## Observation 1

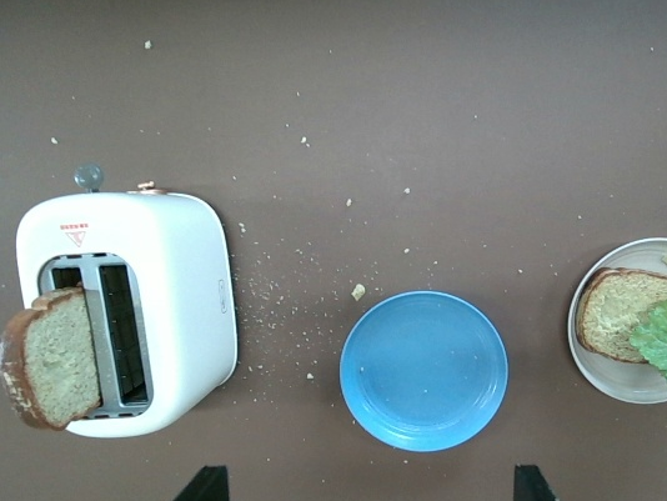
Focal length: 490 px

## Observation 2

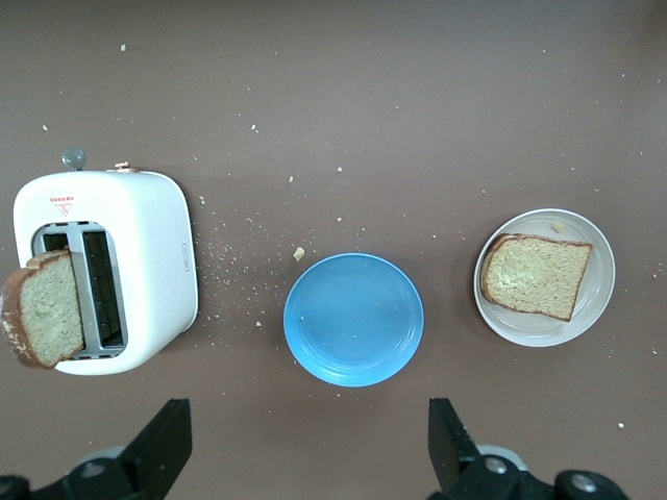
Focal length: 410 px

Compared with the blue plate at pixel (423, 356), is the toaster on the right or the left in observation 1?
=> Left
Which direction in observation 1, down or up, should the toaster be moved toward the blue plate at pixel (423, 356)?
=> Down
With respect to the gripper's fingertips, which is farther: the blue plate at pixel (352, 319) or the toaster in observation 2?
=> The blue plate
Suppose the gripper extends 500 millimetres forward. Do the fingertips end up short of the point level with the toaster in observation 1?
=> Nope
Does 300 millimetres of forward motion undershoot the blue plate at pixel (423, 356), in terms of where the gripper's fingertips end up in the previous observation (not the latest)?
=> Yep
